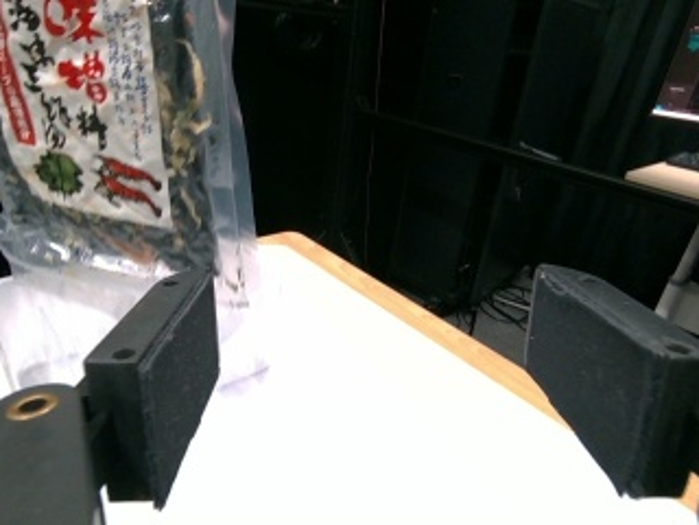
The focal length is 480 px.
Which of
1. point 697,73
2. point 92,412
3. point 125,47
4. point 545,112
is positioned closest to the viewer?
point 92,412

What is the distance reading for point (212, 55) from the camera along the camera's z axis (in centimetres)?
22.2

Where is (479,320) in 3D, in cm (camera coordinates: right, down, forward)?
(50.7, 22.7, 188.3)

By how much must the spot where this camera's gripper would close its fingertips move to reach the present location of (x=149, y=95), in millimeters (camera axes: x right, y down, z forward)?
(-104, -90, 119)

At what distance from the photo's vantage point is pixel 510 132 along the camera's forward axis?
1.582 m

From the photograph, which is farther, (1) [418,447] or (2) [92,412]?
(1) [418,447]

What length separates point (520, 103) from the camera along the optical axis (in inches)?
59.93

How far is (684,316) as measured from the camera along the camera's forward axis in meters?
1.521

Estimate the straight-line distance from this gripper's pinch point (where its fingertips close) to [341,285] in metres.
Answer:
0.536

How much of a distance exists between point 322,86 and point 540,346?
5.335 feet

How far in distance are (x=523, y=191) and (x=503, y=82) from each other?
0.453 meters

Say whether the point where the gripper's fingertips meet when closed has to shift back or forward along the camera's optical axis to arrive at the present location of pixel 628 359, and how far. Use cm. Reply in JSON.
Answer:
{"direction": "back", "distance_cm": 4.0}

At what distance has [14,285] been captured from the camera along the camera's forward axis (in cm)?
39.7

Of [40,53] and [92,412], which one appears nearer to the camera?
[92,412]

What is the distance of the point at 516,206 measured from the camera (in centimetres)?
180.4

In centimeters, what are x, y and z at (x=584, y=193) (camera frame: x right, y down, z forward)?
(97.5, -28.6, 200.9)

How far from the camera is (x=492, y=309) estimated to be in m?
1.974

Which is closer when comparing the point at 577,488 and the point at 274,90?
the point at 577,488

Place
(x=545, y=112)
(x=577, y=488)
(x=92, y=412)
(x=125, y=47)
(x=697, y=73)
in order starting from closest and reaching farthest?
(x=92, y=412) → (x=125, y=47) → (x=577, y=488) → (x=697, y=73) → (x=545, y=112)

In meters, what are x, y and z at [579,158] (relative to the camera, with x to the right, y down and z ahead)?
(0.929, -0.420, 1.950)

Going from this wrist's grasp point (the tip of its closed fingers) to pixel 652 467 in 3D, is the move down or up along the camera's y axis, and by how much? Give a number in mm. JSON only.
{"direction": "down", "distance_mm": 24}

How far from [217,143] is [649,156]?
196.4cm

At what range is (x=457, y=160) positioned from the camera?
1663mm

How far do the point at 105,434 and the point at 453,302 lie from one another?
6.105ft

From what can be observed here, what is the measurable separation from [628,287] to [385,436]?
1973mm

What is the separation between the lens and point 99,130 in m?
0.245

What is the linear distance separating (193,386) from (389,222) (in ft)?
5.971
